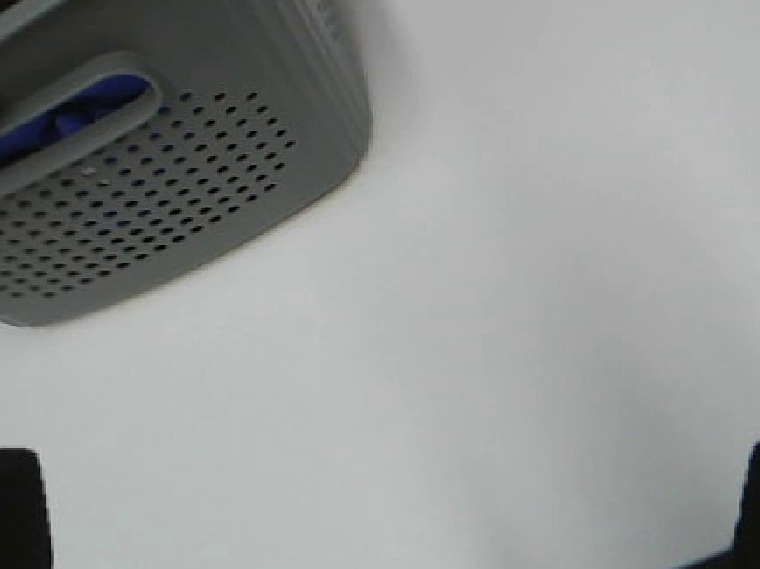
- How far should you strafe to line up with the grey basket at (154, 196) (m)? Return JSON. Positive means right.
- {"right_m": -0.101}
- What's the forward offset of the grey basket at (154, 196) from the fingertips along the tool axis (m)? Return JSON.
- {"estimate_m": 0.268}
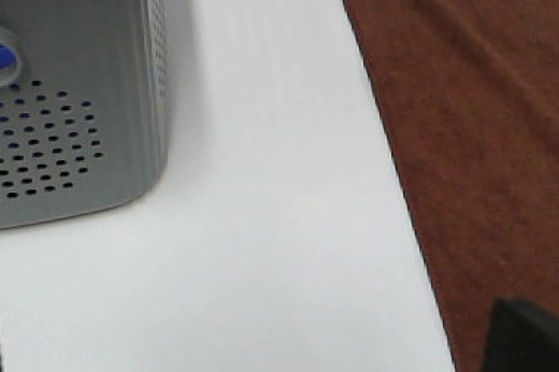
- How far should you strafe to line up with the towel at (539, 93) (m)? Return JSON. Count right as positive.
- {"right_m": 0.214}
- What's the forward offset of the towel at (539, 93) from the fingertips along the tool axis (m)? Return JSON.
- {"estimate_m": 0.391}
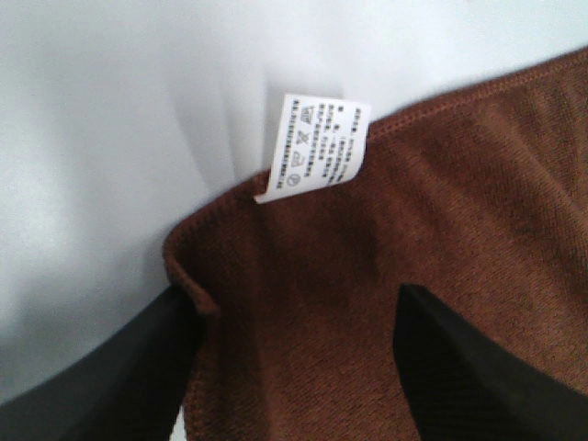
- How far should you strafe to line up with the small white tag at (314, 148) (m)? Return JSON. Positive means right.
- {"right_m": 0.006}
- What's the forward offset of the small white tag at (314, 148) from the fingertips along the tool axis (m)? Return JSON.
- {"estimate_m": 0.008}
